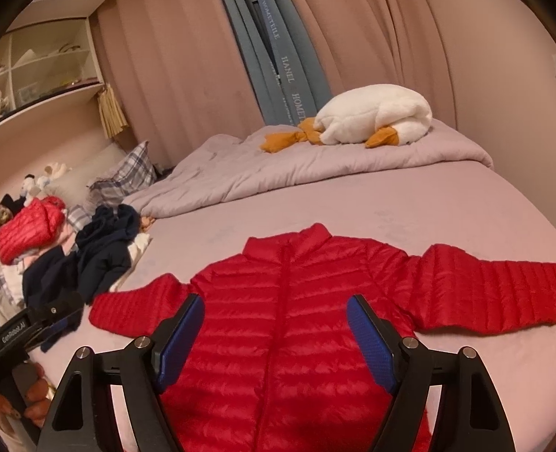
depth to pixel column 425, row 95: 104.9cm
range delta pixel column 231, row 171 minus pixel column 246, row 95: -32.9cm
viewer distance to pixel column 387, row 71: 103.1cm
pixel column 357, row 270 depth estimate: 34.0cm
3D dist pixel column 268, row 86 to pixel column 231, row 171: 69.3cm
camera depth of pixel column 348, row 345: 24.1cm
